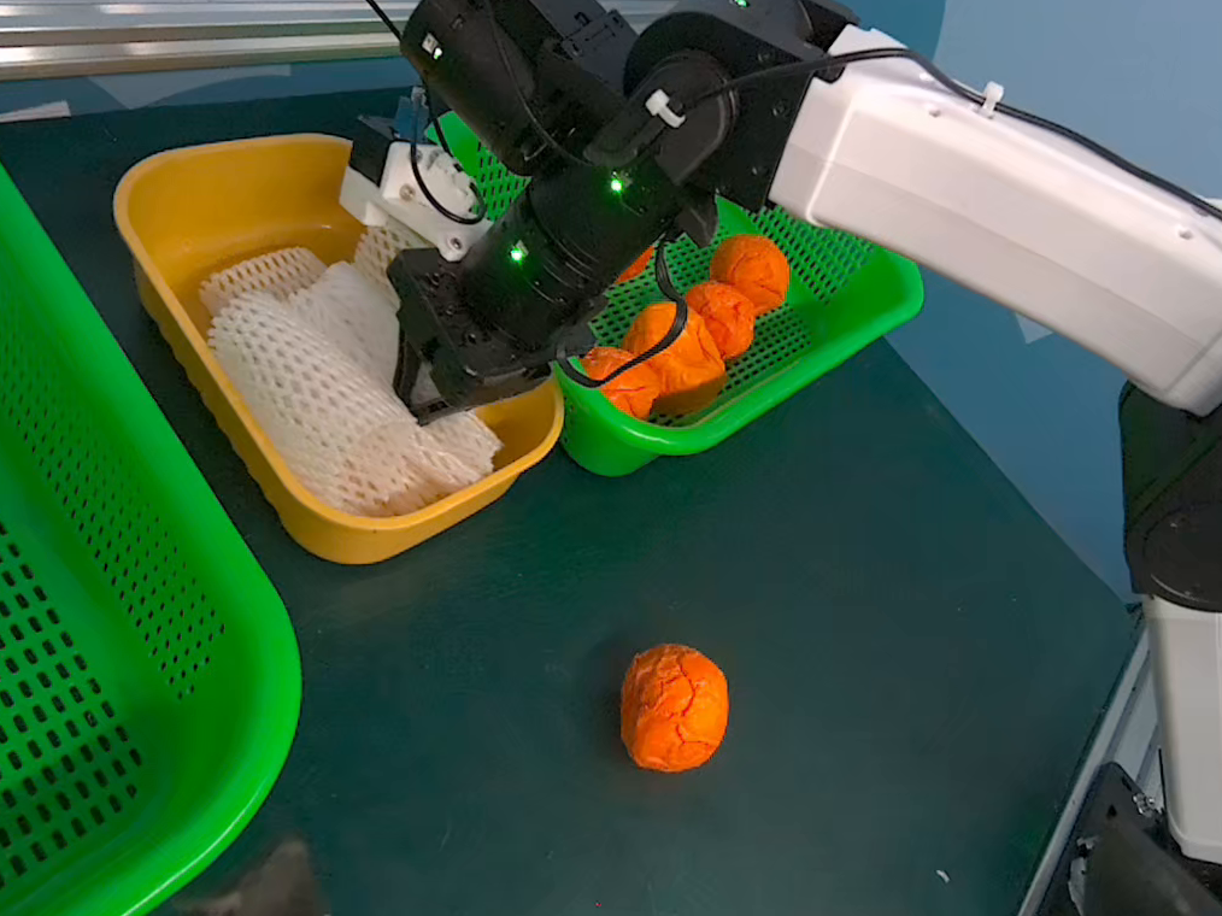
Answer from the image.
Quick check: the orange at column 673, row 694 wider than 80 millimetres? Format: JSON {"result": false}
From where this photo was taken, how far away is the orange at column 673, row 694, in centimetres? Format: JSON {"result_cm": 42.1}
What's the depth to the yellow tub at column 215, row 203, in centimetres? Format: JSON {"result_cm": 46.1}
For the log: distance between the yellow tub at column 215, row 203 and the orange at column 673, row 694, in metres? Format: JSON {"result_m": 0.362}
